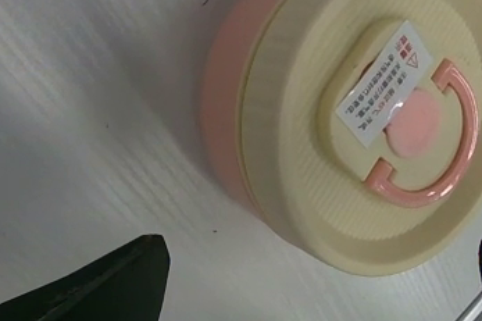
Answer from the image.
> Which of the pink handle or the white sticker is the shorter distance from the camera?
the white sticker
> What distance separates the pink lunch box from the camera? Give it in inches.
7.2 inches
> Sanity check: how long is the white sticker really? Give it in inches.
1.6 inches
